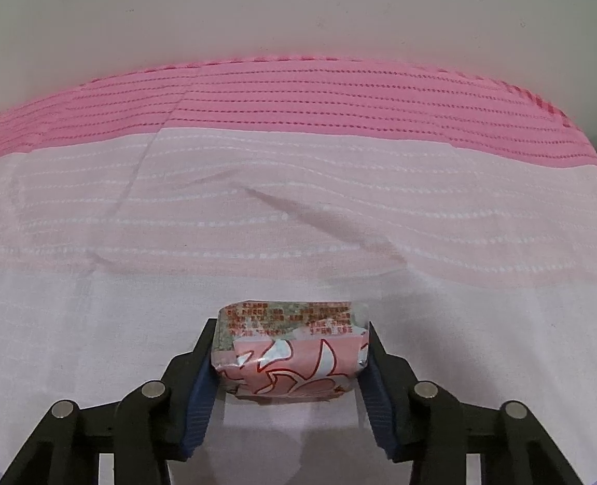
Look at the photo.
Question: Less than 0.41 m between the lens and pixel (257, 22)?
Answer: yes

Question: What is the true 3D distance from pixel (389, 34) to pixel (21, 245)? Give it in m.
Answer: Roughly 0.40 m.

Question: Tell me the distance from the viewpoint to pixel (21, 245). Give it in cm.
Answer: It's roughly 14 cm from the lens.

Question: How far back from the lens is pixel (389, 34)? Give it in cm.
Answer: Approximately 29 cm.

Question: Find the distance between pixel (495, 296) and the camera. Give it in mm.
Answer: Its depth is about 136 mm.

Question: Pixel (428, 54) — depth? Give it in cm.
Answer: Pixel (428, 54) sits about 31 cm away.

